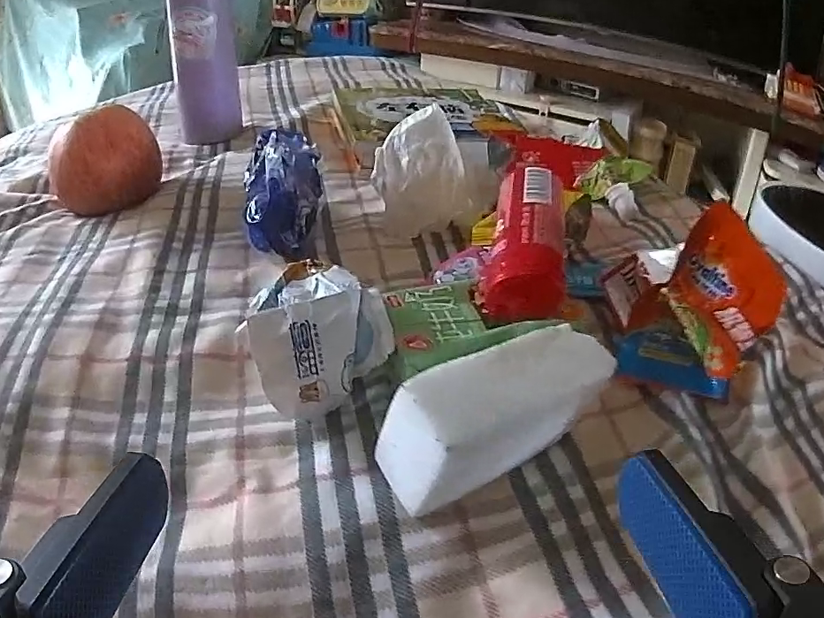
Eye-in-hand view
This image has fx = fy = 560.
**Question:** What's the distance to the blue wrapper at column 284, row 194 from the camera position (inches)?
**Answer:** 12.6in.

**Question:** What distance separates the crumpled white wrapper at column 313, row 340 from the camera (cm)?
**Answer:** 22.3cm.

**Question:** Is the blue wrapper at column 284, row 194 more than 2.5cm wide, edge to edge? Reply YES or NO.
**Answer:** YES.

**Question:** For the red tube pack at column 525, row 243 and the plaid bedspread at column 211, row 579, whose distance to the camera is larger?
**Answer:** The red tube pack.

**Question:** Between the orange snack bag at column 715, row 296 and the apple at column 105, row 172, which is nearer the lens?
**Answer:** The orange snack bag.

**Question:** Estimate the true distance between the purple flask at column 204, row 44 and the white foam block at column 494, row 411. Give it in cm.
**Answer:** 44.3cm.

